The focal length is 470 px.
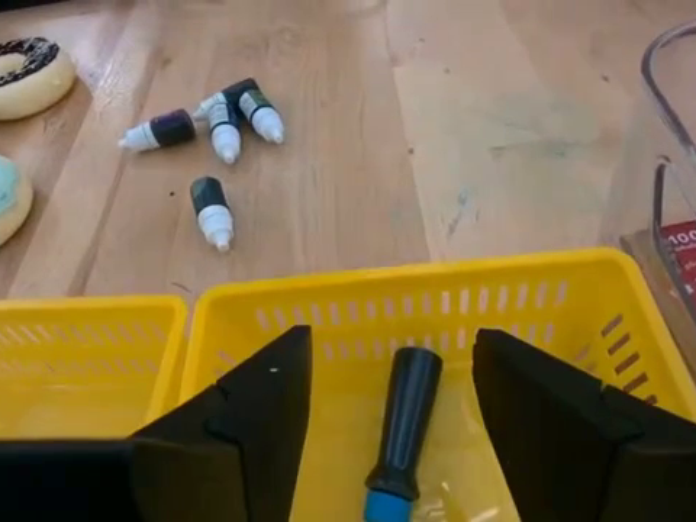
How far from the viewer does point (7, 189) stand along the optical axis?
277 millimetres

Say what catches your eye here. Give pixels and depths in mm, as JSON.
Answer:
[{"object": "yellow basket", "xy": [561, 296], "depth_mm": 169}]

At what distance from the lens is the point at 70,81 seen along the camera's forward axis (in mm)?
374

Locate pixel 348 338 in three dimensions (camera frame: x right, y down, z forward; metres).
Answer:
(0.000, 0.031, 0.185)

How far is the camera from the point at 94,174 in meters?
0.311

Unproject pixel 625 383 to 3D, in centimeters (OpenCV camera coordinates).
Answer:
(9.2, 4.1, 15.4)

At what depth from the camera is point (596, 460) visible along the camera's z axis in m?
0.062

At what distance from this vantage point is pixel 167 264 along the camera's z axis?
0.842 feet

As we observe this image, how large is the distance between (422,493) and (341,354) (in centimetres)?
6.0

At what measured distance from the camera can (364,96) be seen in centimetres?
32.3

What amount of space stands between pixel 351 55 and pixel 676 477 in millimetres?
354

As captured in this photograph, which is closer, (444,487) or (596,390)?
(596,390)

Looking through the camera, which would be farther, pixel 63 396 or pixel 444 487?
pixel 63 396

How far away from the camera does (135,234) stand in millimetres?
273

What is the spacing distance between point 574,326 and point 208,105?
0.260 m

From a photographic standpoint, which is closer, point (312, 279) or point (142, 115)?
point (312, 279)

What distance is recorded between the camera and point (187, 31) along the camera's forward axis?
1.354 feet

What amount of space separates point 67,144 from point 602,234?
1.149 ft
